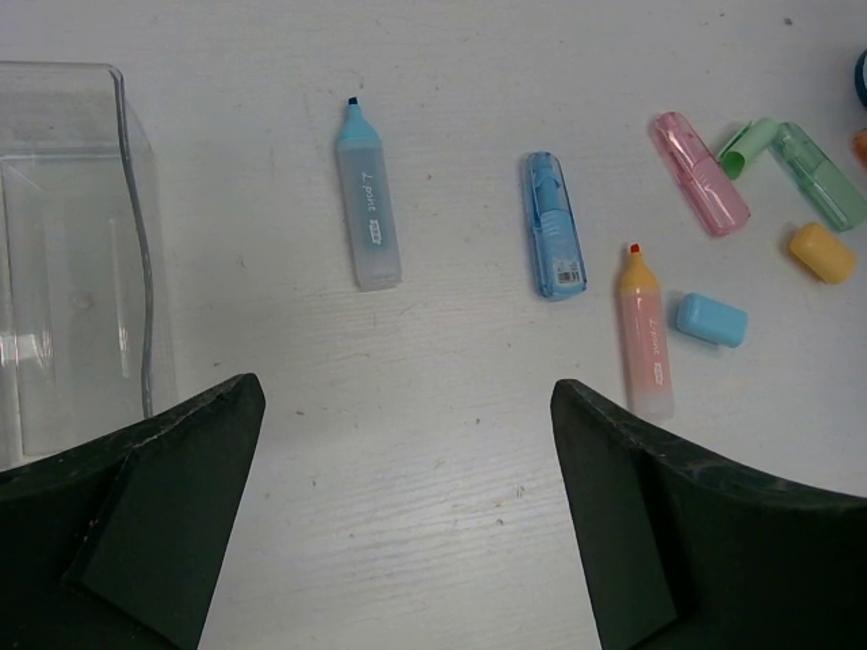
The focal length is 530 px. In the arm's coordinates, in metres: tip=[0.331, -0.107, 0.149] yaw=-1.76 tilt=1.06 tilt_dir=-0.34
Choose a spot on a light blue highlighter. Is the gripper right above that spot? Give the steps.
Light blue highlighter: pixel (367, 197)
Spot straight below the gripper: (350, 401)
Offset right in the image ≈ 0.004 m
Offset up in the image ≈ 0.105 m
Image right, in the arm's axes = (cos(yaw), sin(yaw)) = (cos(-1.76), sin(-1.76)) = (-0.188, -0.982)
Image up, in the arm's axes = (-sin(yaw), cos(yaw)) = (0.982, -0.188)
Move = offset right × image right + offset up × image up = 0.004 × (-0.188, -0.982) + 0.105 × (0.982, -0.188) = (0.102, -0.024) m
Target = tip + move = (0.331, -0.107) + (0.102, -0.024) = (0.433, -0.131) m
Length of the move = √(0.102² + (-0.024)²) = 0.105 m
Lined up (within 0.02 m)? 0.105 ≥ 0.02, so no
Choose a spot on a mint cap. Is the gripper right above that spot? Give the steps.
Mint cap: pixel (745, 146)
Spot straight below the gripper: (350, 401)
Offset right in the image ≈ 0.237 m
Offset up in the image ≈ 0.157 m
Image right, in the arm's axes = (cos(yaw), sin(yaw)) = (cos(-1.76), sin(-1.76)) = (-0.188, -0.982)
Image up, in the arm's axes = (-sin(yaw), cos(yaw)) = (0.982, -0.188)
Move = offset right × image right + offset up × image up = 0.237 × (-0.188, -0.982) + 0.157 × (0.982, -0.188) = (0.110, -0.262) m
Target = tip + move = (0.331, -0.107) + (0.110, -0.262) = (0.441, -0.369) m
Length of the move = √(0.110² + (-0.262)²) = 0.284 m
Lined up (within 0.02 m)? 0.284 ≥ 0.02, so no
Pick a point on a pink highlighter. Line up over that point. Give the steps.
Pink highlighter: pixel (644, 336)
Spot straight below the gripper: (350, 401)
Offset right in the image ≈ 0.165 m
Offset up in the image ≈ 0.038 m
Image right, in the arm's axes = (cos(yaw), sin(yaw)) = (cos(-1.76), sin(-1.76)) = (-0.188, -0.982)
Image up, in the arm's axes = (-sin(yaw), cos(yaw)) = (0.982, -0.188)
Move = offset right × image right + offset up × image up = 0.165 × (-0.188, -0.982) + 0.038 × (0.982, -0.188) = (0.006, -0.169) m
Target = tip + move = (0.331, -0.107) + (0.006, -0.169) = (0.337, -0.276) m
Length of the move = √(0.006² + (-0.169)²) = 0.169 m
Lined up before moving (within 0.02 m)? 0.169 ≥ 0.02, so no
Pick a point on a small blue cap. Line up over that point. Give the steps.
Small blue cap: pixel (711, 320)
Spot straight below the gripper: (350, 401)
Offset right in the image ≈ 0.208 m
Offset up in the image ≈ 0.048 m
Image right, in the arm's axes = (cos(yaw), sin(yaw)) = (cos(-1.76), sin(-1.76)) = (-0.188, -0.982)
Image up, in the arm's axes = (-sin(yaw), cos(yaw)) = (0.982, -0.188)
Move = offset right × image right + offset up × image up = 0.208 × (-0.188, -0.982) + 0.048 × (0.982, -0.188) = (0.008, -0.213) m
Target = tip + move = (0.331, -0.107) + (0.008, -0.213) = (0.339, -0.320) m
Length of the move = √(0.008² + (-0.213)²) = 0.213 m
Lined up before moving (within 0.02 m)? 0.213 ≥ 0.02, so no
